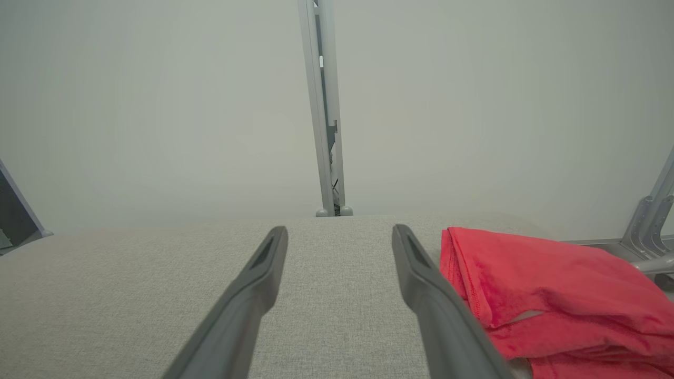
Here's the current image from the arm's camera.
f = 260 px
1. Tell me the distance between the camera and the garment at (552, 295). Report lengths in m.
Approx. 0.211 metres.
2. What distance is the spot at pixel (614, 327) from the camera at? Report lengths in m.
Approx. 0.191 metres.
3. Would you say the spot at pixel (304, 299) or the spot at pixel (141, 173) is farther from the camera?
The spot at pixel (141, 173).
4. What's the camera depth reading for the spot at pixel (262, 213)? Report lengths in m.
Approx. 0.821 metres.
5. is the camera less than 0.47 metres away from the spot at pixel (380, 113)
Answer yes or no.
No.
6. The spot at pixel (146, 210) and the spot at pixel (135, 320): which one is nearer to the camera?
The spot at pixel (135, 320).
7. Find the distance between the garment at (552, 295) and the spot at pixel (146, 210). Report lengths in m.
Approx. 1.005 metres.
